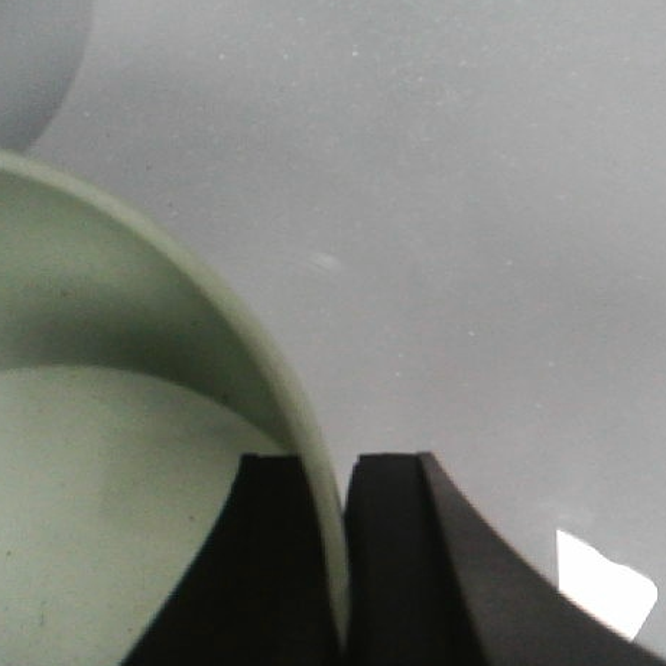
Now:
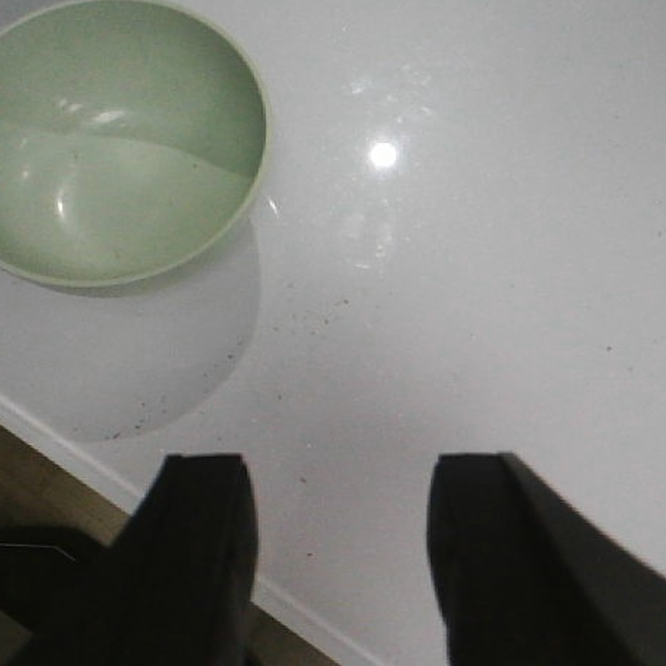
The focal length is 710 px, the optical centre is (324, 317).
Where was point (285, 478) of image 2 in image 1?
out of view
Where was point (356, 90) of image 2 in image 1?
[473, 136]
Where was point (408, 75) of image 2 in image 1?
[575, 79]
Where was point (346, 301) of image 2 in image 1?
hidden
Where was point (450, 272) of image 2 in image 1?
out of view
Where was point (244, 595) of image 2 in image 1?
on the gripper
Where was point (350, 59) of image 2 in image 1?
[452, 68]
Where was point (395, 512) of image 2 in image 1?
out of view
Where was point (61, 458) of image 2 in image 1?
out of view
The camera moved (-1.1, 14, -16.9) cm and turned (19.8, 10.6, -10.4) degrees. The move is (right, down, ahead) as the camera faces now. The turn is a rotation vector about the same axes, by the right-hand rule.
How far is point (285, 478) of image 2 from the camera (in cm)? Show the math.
In image 1: out of view, so can't triangulate
Depth by eye ≈ 29.8 cm
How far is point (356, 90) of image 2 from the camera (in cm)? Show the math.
In image 1: (473, 136)
Lens distortion: small
Without the rotation = (473, 136) rotated by (-19.8, -10.6, 10.4) degrees = (344, 403)
Parallax in y = 403 − 90 = 313 px
Pixels from centre = 403 − 317 = 86 px
Depth = (focal length × move down − pixels from centre × move ahead) / parallax = (710 × 14 − 86 × (-16.9)) / 313 = (9940 − (-1453.4)) / 313 = 11393.4 / 313 = 36.4 cm
